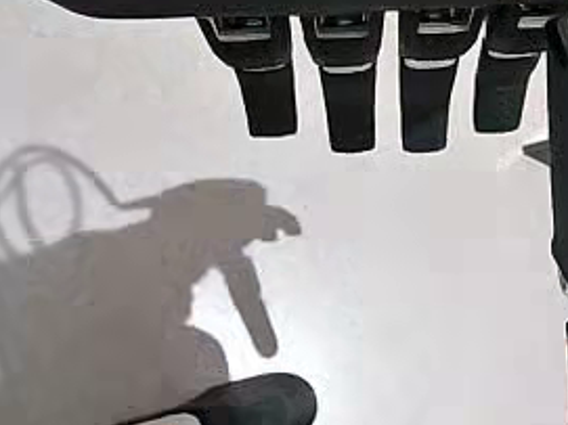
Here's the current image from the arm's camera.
* **the spot at (252, 300) depth (from camera):** 56.9 centimeters
* **camera depth of the spot at (1, 206):** 54.4 centimeters
* **distance camera to the spot at (130, 273):** 55.5 centimeters
